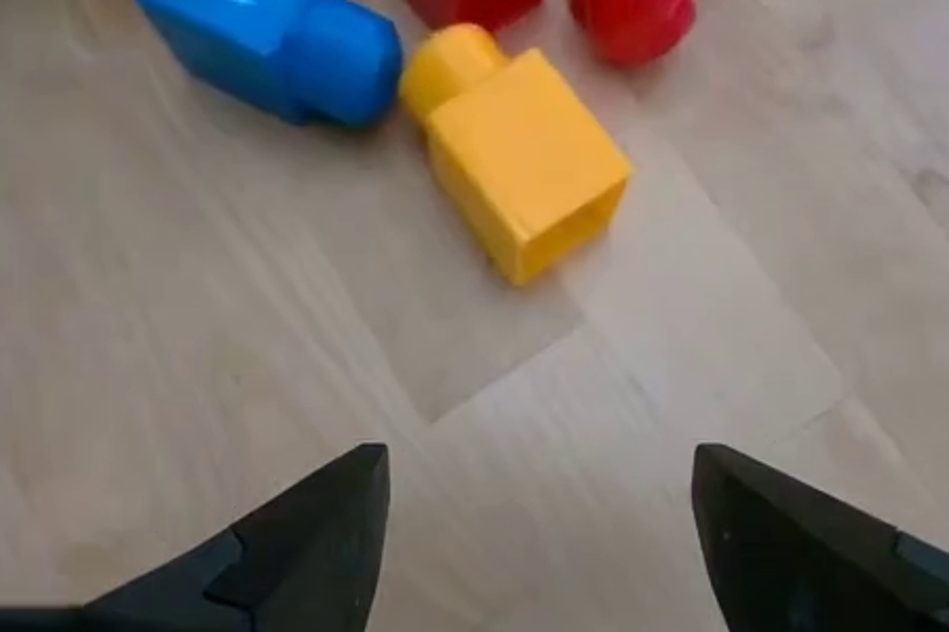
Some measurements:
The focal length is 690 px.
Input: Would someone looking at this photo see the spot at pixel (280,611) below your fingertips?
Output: Yes.
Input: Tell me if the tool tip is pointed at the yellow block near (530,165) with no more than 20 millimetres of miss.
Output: no
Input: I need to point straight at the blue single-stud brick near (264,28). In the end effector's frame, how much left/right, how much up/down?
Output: The gripper should go 5.9 centimetres to the left and 7.1 centimetres up.
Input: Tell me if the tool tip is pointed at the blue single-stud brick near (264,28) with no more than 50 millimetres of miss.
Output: no
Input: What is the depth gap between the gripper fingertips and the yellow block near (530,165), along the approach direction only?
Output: Still 5.8 centimetres.
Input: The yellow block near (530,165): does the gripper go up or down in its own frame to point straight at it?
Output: In the gripper's frame, the vertical direction toward the yellow block near (530,165) is up.
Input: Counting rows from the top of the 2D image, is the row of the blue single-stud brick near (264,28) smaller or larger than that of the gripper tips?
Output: The row number is smaller for the blue single-stud brick near (264,28).
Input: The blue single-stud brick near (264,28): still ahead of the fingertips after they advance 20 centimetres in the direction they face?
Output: no
